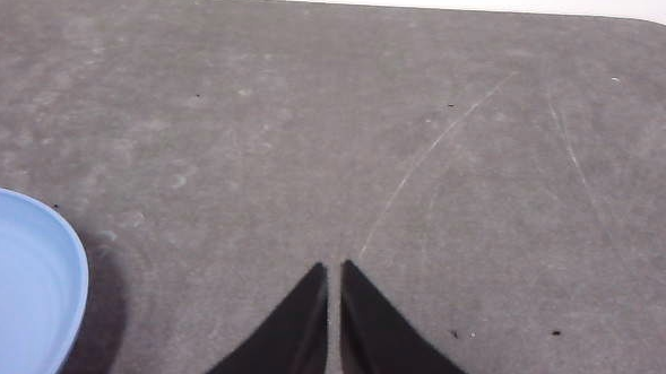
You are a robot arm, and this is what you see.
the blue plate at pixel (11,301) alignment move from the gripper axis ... 6.1 inches to the left / 3.3 inches down
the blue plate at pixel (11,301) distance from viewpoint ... 9.8 inches
